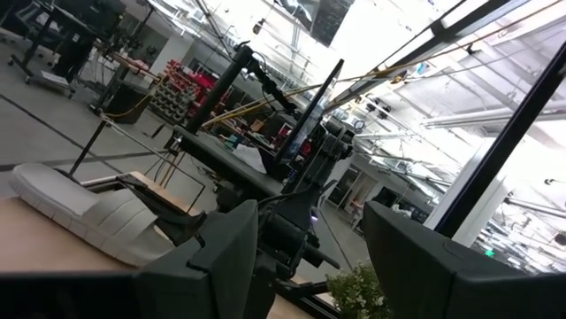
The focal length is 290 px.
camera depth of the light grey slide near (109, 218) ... 392 millimetres
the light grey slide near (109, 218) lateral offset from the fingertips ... Left: 254 millimetres
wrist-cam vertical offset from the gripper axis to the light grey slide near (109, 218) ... Down: 151 millimetres
